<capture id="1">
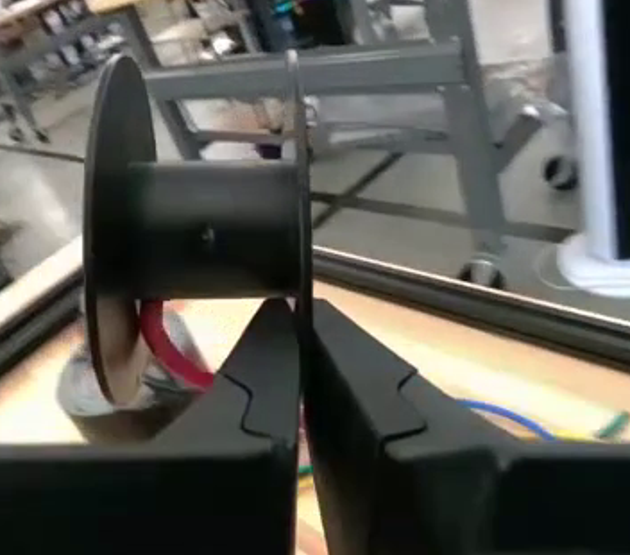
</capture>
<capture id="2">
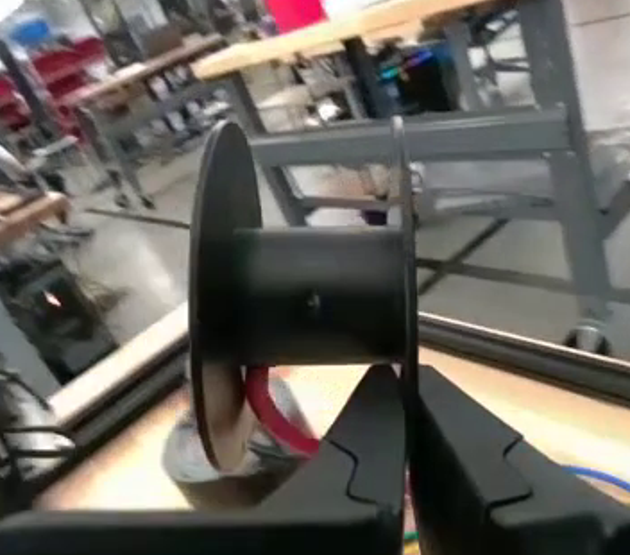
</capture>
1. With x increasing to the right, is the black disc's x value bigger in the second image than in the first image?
Yes
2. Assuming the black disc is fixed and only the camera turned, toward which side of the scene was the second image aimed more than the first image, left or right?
Left
